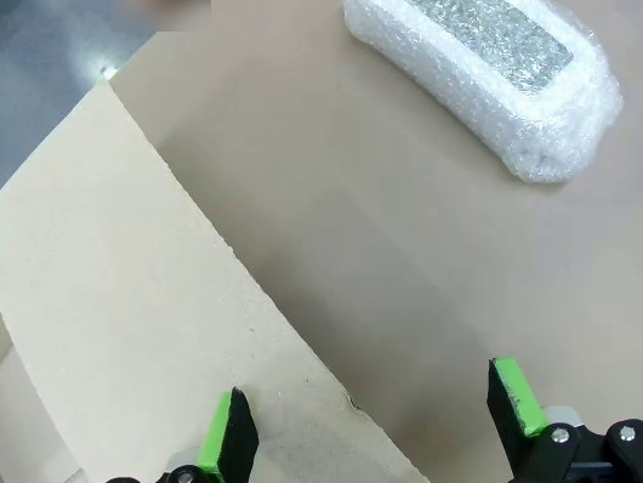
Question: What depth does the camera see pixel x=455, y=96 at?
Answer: 8.8 inches

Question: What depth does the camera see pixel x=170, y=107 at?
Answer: 11.7 inches

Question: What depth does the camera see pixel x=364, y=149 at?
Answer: 10.2 inches

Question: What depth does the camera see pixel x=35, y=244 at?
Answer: 7.1 inches

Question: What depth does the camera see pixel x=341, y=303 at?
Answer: 9.8 inches

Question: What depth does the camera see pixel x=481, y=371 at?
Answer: 8.9 inches

